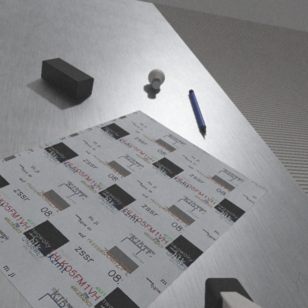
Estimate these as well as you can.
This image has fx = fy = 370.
Can you tell me the distance from the gripper's fingers to the sheet of paper at (x=99, y=212)? No need to be exact.
Answer:
Roughly 237 millimetres.
Can you tell me the distance from the gripper's fingers to the block at (x=66, y=78)? No need to be exact.
Answer:
Roughly 435 millimetres.
